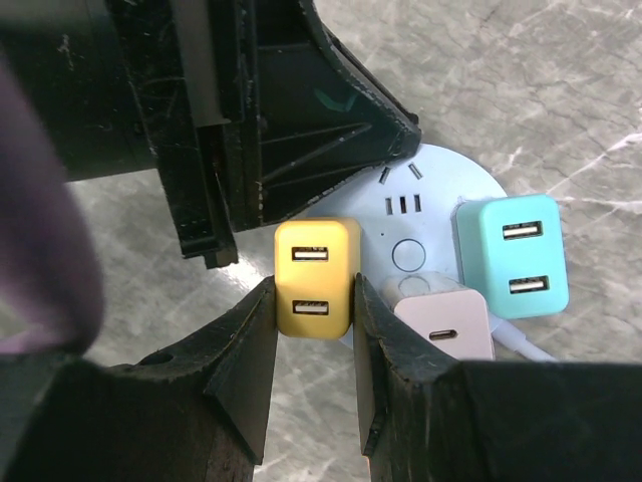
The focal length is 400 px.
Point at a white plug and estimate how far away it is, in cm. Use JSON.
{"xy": [446, 311], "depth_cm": 12.6}
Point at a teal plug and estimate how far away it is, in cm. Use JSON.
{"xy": [512, 243], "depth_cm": 13.6}
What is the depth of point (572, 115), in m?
0.181
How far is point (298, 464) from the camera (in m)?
0.204
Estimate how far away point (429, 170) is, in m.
0.171
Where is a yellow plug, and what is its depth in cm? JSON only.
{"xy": [317, 251], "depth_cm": 13.1}
